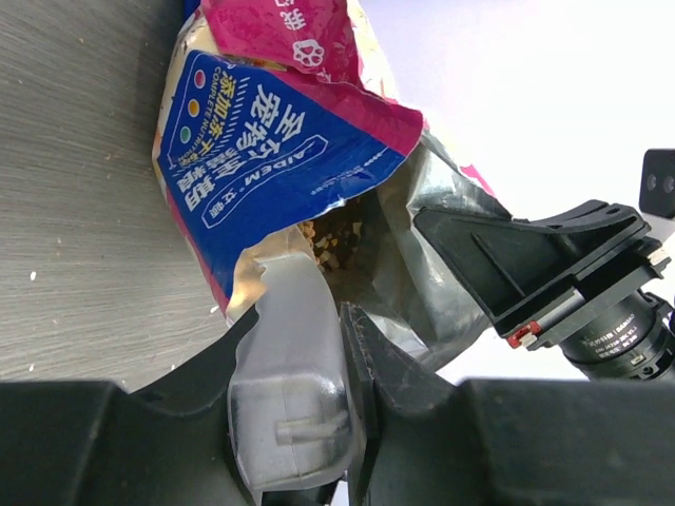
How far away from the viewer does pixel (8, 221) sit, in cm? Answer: 26.7
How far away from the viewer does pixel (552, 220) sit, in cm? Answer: 29.6
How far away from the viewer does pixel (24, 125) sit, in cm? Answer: 27.0
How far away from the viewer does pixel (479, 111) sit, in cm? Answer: 76.9
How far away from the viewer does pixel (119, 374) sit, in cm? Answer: 37.0
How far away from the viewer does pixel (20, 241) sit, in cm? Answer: 27.5
